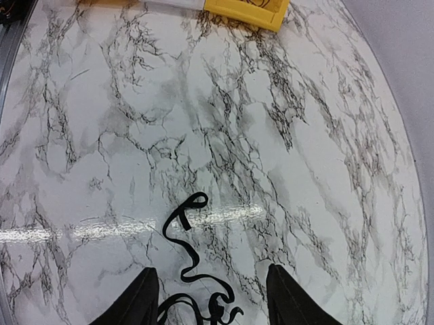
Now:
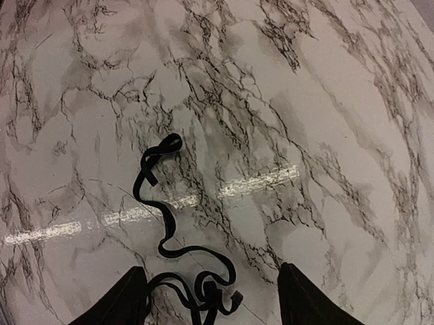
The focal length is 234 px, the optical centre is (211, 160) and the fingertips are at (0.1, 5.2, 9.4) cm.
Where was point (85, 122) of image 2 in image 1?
[122, 166]
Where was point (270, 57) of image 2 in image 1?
[272, 137]
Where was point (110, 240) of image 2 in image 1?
[136, 266]
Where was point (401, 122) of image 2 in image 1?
[360, 192]
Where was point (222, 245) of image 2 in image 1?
[224, 274]
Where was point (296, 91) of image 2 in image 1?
[287, 166]
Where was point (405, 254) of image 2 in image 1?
[353, 289]
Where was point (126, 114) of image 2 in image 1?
[159, 167]
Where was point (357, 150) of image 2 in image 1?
[324, 213]
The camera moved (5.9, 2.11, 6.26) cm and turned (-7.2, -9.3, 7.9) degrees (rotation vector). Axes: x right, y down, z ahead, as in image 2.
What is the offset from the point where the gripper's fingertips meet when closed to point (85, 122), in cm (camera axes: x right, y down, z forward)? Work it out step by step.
Same point in image 1: (122, 166)
Lens distortion: too large to triangulate
Depth by eye ~ 19.4 cm
Right of the camera ~ -11.7 cm
Down from the camera ~ -3.6 cm
From the fingertips = (right, down, depth) - fingertips = (-11.7, -3.6, 19.4) - (0.1, 5.2, 9.4) = (-11.8, -8.8, 10.0) cm
If I closed now, would that point be between the fingertips? no
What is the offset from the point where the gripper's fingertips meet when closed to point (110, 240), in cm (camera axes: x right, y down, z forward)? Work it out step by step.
Same point in image 1: (136, 266)
Lens distortion: noticeable, but triangulation still works here
Corrected for the turn = (136, 266) rotated by (7.2, 9.3, -7.9) degrees = (191, 236)
Shift in x = 191 - 110 = 81 px
Pixels from centre = 191 - 211 = -20 px
Depth = (focal length * move right - pixels from centre * move ahead) / shift = (234 * 5.9 - (-20) * 6.26) / 81 = (1380.6 - (-125.2)) / 81 = 1505.8 / 81 = 18.6 cm
Right of the camera ~ -8.9 cm
Down from the camera ~ 7.1 cm
From the fingertips = (right, down, depth) - fingertips = (-8.9, 7.1, 18.6) - (0.1, 5.2, 9.4) = (-9.0, 1.9, 9.2) cm
If I closed now, would that point be between the fingertips? no
